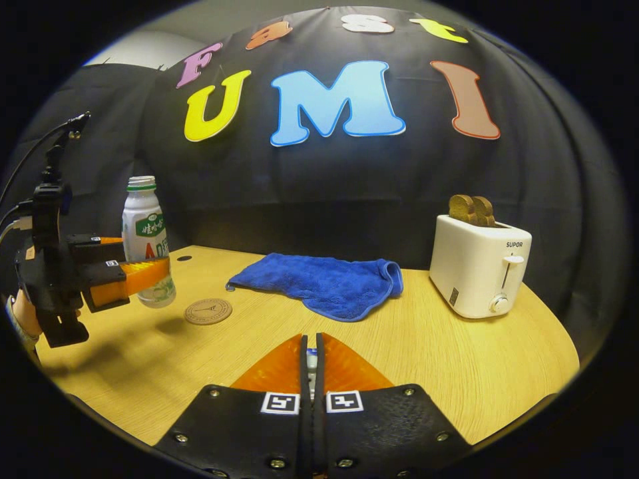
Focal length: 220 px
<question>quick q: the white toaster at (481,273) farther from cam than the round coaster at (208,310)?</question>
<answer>no</answer>
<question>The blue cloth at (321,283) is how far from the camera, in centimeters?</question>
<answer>40.0 cm</answer>
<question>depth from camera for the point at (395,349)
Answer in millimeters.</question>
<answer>232 mm</answer>
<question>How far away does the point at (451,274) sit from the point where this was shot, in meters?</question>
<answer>0.324 m</answer>
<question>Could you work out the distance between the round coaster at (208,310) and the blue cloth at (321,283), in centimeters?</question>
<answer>22.2 cm</answer>
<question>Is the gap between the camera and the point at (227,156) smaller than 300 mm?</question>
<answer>no</answer>
